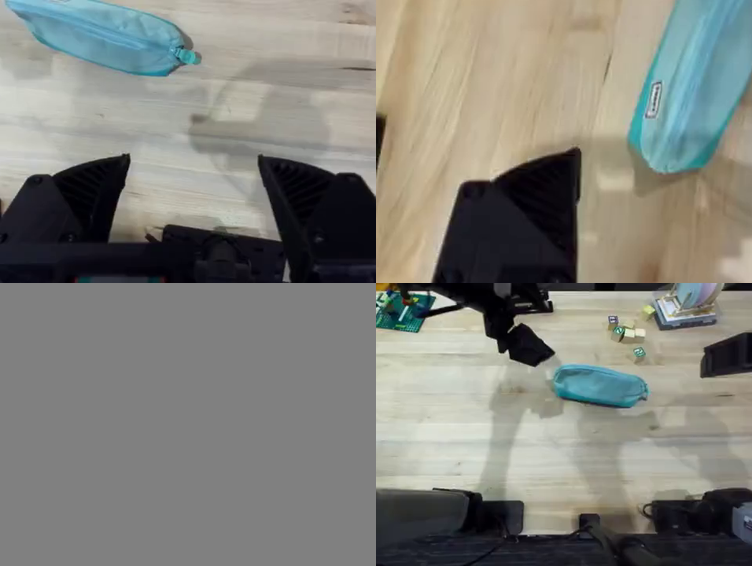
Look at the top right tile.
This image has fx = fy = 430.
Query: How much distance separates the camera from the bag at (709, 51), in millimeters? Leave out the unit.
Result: 317
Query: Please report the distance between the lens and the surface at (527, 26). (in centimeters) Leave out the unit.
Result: 44.4
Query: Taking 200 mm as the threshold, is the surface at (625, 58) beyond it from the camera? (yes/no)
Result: yes
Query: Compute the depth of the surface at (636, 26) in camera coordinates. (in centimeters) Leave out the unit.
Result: 42.4
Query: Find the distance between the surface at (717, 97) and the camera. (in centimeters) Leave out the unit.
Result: 34.6
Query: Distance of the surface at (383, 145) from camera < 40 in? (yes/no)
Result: yes
